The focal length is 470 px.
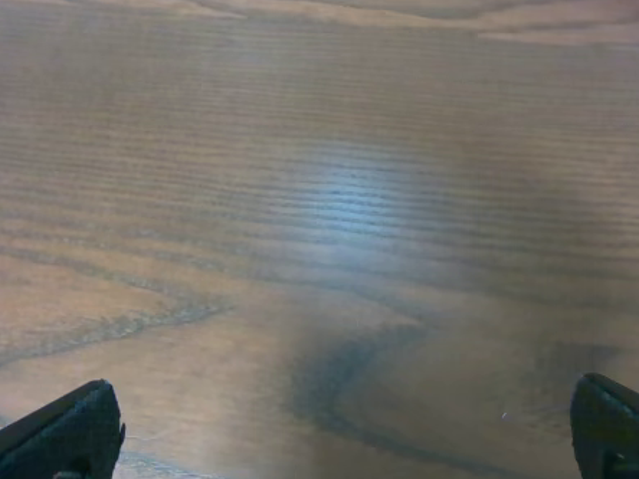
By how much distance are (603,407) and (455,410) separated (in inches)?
3.79

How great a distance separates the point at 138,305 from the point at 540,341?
0.164 m

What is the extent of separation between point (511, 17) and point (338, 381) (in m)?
0.237

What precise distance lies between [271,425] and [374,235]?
0.090m

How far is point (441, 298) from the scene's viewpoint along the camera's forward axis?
193 mm

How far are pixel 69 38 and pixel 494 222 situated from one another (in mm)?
254

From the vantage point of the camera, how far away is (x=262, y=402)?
17.5 cm

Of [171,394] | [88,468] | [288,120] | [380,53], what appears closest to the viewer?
[88,468]

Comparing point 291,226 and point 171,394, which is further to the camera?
point 291,226

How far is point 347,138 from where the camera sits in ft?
0.767

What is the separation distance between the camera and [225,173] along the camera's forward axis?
22.5 centimetres

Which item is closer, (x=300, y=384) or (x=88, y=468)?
(x=88, y=468)

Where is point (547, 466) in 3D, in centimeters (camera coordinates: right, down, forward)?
(8.2, 8.2, 16.3)

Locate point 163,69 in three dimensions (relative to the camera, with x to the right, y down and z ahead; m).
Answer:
(-0.085, -0.093, 0.258)

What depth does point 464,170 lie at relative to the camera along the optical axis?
0.224m

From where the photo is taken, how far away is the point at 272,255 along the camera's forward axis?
0.204 meters

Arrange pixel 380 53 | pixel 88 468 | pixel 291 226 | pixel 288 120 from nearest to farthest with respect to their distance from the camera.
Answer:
pixel 88 468
pixel 291 226
pixel 288 120
pixel 380 53

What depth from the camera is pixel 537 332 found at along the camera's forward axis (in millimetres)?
186

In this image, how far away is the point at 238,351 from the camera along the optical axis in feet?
0.606

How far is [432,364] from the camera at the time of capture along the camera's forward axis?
0.181 meters

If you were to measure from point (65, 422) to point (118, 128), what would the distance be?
0.190 meters

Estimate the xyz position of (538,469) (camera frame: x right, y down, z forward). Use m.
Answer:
(0.078, 0.082, 0.162)

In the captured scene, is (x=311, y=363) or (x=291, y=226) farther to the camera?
(x=291, y=226)
